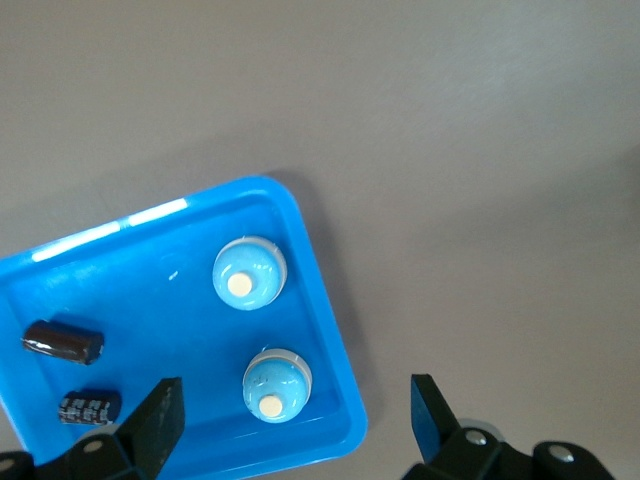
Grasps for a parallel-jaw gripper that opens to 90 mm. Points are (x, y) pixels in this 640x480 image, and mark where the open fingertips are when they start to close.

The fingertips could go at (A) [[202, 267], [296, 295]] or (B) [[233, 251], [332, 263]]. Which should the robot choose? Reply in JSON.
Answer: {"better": "A", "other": "finger_hits_object"}

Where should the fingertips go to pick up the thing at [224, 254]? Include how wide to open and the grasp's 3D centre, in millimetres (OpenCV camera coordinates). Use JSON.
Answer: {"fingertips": [[216, 238], [286, 304]], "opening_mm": 84, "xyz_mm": [-62, 27, 340]}

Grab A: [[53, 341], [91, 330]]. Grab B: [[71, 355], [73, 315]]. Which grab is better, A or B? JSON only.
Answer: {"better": "B", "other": "too_narrow"}

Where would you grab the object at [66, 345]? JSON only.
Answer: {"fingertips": [[72, 303], [72, 367]]}

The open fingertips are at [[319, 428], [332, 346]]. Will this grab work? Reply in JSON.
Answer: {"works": false, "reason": "misses"}

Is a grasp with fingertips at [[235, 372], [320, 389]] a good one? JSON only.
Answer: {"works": true}

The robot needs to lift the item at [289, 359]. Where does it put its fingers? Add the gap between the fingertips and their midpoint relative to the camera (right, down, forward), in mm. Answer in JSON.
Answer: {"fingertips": [[235, 366], [320, 396]], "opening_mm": 83, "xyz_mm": [-41, 129, 356]}

